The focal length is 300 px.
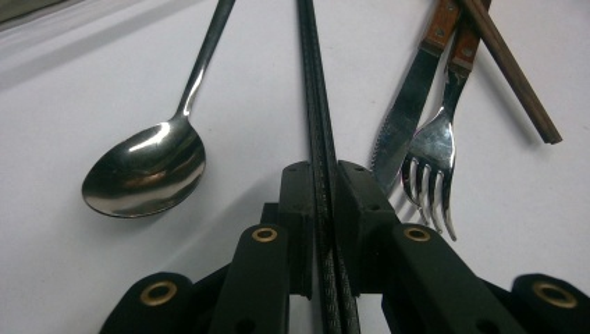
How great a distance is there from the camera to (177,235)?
0.360ft

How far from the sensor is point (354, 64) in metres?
0.162

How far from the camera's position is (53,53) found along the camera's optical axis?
13.4 cm

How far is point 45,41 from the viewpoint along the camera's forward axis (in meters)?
0.136

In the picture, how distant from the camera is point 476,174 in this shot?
0.143 m

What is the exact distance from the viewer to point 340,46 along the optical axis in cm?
16.6

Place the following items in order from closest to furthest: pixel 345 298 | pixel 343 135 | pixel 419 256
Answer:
pixel 419 256
pixel 345 298
pixel 343 135

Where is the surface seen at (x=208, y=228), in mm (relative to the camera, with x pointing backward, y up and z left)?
(-113, -23, 33)

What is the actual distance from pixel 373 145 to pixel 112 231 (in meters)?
0.112

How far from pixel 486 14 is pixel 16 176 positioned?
0.789 ft

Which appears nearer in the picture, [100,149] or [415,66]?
[100,149]

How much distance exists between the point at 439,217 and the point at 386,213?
0.228 ft

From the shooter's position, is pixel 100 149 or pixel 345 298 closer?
pixel 345 298

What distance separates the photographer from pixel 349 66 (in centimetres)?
16.1

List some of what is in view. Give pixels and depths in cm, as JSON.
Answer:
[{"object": "spoon", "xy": [146, 167], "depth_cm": 9.9}, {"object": "knife", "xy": [407, 105], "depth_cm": 14.9}, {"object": "fork", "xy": [436, 157], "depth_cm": 14.0}, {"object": "black chopsticks", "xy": [316, 125], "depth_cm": 13.7}]

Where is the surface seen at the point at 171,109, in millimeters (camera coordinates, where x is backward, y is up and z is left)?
(-132, 25, 54)

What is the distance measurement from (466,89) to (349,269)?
0.139 metres

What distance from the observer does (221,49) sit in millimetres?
151
